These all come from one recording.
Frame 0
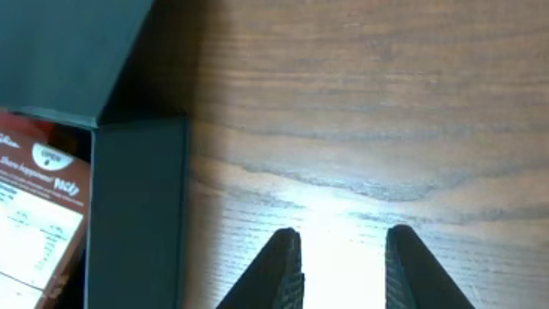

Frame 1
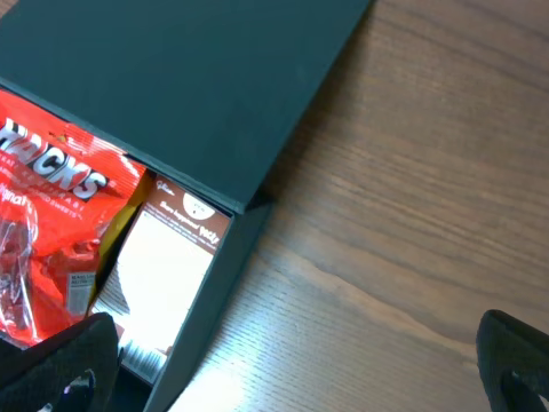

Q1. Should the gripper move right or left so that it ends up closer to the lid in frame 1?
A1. left

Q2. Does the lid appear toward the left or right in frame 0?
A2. left

